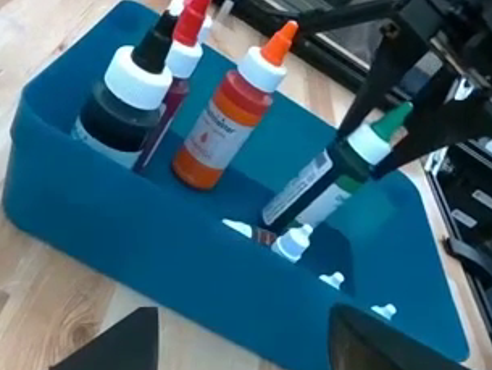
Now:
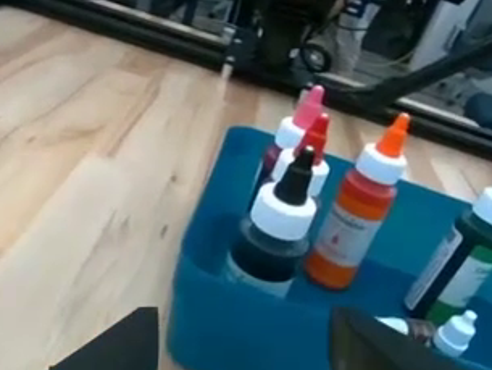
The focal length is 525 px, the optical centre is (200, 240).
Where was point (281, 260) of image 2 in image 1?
[128, 128]
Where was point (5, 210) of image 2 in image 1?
out of view
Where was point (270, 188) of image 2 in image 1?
[128, 50]
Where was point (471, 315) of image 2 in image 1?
[308, 229]
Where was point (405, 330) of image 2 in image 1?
[249, 235]
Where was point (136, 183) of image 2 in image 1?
[17, 41]
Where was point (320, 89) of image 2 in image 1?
out of view
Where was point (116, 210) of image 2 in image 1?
out of view
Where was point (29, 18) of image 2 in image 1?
out of view
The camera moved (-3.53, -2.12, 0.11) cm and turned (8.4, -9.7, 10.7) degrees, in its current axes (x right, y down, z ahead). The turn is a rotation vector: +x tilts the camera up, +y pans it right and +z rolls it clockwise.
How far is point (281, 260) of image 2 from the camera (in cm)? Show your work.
Match in image 1: (128, 128)
Lens distortion: small
With the camera's turn undone = (128, 128) rotated by (-8.4, 9.7, -10.7) degrees = (206, 214)
Disparity in x = 206 - 281 = -75 px
Pixels from centre = 206 - 200 = 6 px
Depth = (focal length · move right - pixels from centre · move ahead) / disparity = (525 · (-3.53) - 6 · 0.11) / (-75) = (-1853.25 - 0.66) / (-75) = -1853.91 / (-75) = 24.7 cm
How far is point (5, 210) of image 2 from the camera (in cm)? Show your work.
Match in image 1: out of view, so can't triangulate
Depth ≈ 33.7 cm
